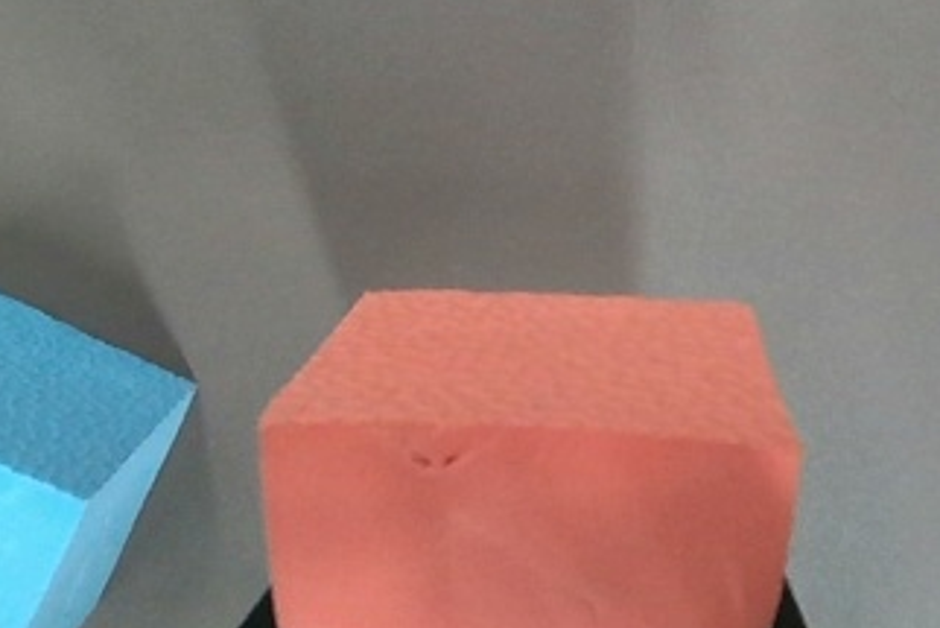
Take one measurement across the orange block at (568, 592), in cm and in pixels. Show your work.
True span ~ 5.6 cm
Endpoints: (275, 592), (777, 592)
Span in pixels = 777 - 275 = 502 px
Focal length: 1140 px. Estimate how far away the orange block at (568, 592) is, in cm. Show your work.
Depth = focal length * true span / span in pixels = 1140 * 5.6 / 502 = 12.7 cm
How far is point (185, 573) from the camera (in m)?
0.260
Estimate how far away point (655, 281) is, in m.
0.250
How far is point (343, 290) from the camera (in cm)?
24.9
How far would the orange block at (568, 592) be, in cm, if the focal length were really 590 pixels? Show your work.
Depth = focal length * true span / span in pixels = 590 * 5.6 / 502 = 6.6 cm
